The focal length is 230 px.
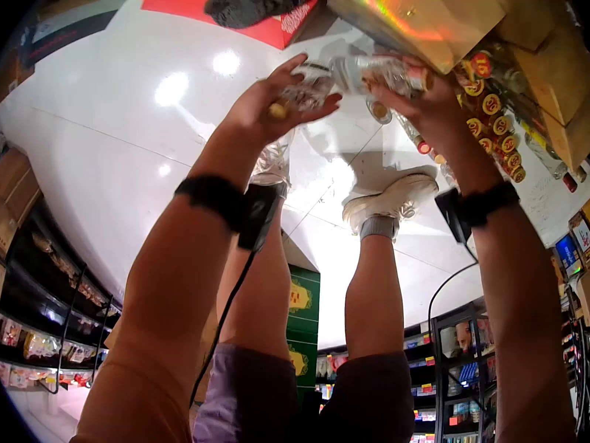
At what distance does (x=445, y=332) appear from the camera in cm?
142.5

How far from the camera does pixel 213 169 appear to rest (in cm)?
22.3

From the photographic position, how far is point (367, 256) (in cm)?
51.9

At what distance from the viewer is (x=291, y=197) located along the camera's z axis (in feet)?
2.21

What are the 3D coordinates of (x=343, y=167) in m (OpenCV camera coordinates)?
(0.126, -0.141, 0.570)

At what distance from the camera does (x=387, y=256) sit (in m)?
0.50

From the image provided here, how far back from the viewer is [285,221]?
2.497 feet

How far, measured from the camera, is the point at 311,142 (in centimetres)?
52.0

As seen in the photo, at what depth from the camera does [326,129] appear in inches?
19.27

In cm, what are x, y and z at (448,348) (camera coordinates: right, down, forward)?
(124.4, 104.9, 132.9)

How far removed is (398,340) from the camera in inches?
14.42
